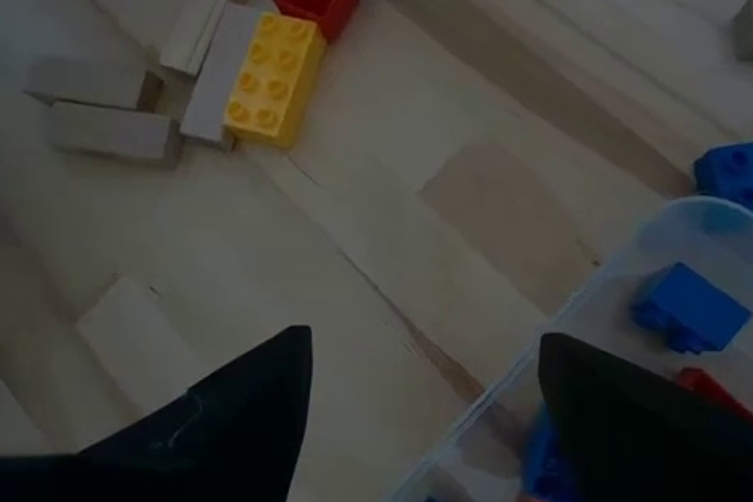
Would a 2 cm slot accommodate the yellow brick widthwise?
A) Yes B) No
B
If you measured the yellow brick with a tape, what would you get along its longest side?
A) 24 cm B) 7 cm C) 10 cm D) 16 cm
B
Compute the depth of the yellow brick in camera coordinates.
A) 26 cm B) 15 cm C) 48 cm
A
